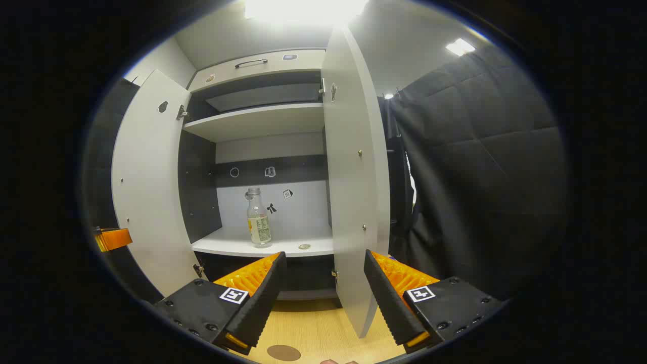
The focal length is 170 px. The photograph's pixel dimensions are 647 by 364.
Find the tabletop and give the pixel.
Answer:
(318, 328)

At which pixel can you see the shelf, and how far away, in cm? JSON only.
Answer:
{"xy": [273, 246], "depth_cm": 43.3}

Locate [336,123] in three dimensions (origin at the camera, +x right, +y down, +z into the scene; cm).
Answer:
(2.3, -13.2, 27.9)

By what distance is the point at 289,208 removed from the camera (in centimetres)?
64.4

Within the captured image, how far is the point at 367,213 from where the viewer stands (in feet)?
0.567

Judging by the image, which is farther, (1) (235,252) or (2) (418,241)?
(2) (418,241)

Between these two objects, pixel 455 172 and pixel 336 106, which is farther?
pixel 455 172

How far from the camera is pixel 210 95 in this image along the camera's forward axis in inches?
15.66

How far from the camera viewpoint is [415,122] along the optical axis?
855 mm

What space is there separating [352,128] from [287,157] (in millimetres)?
481

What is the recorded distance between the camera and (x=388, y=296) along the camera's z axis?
6.9 centimetres

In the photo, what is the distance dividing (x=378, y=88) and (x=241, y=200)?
1.436 m

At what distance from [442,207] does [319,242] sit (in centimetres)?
74.4

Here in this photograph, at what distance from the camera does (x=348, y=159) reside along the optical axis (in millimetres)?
229

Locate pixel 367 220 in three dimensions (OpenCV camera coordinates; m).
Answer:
(0.049, 0.044, 0.172)

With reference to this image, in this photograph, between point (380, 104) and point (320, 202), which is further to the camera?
point (380, 104)

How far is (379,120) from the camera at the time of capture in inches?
5.59

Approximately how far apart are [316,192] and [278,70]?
541mm

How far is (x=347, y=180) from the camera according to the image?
0.246 metres
